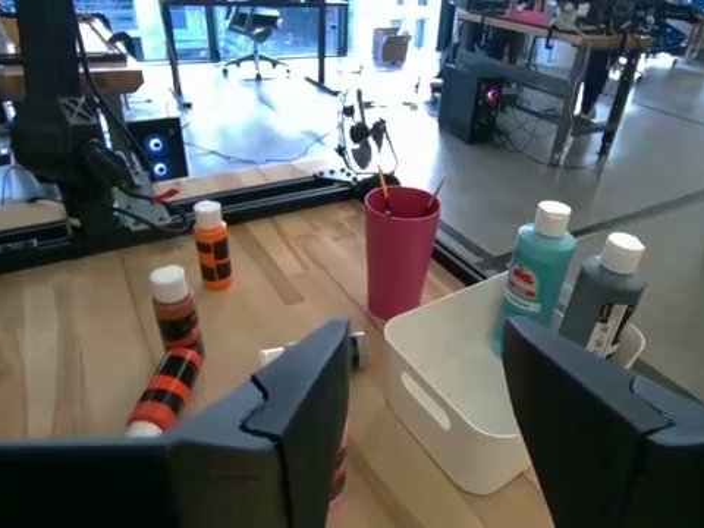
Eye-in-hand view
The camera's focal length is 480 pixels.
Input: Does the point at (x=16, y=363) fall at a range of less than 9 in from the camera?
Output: No
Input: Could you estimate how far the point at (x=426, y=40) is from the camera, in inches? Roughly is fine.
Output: 197 in
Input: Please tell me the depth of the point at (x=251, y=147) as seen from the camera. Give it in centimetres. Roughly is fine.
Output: 322 cm
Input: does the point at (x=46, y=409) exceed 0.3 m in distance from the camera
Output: Yes
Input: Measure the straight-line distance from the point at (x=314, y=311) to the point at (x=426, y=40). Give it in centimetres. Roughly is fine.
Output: 516 cm
